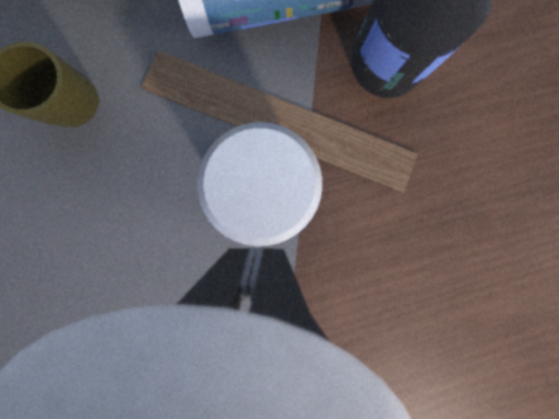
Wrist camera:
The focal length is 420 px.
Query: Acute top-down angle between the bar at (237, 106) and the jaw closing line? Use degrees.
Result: 21°
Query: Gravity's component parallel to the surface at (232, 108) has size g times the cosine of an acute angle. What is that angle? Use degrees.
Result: 90°
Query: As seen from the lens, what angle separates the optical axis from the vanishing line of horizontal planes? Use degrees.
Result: 89°
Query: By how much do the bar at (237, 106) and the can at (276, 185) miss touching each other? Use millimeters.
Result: 6 mm
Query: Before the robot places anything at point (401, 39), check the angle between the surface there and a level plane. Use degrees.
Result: 90°
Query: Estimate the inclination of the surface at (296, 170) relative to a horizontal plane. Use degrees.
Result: 0°
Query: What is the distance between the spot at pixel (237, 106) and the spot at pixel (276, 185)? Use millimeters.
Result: 142 mm
